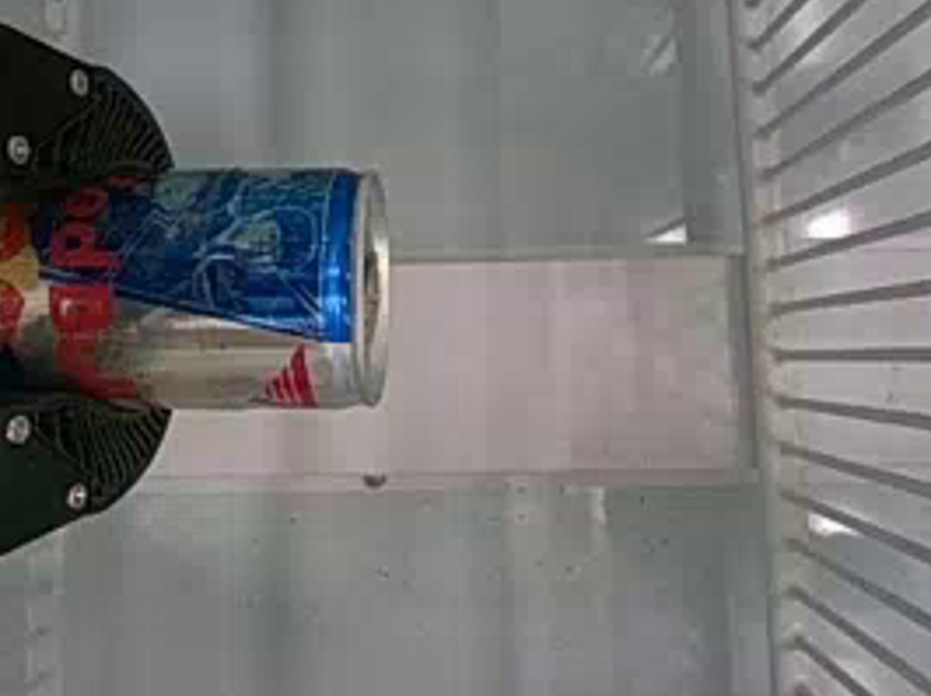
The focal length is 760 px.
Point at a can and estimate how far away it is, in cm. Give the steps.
Pixel: (176, 292)
Opposite edges: (84, 190), (84, 389)
Size in the image = 389 - 190 = 199 px
Real size ≈ 4.1 cm
Distance from the camera = focal length × real size / size in the image = 760 × 4.1 / 199 = 15.7 cm
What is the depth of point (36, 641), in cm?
29.7
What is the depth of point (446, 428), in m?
0.302
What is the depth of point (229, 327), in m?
0.149
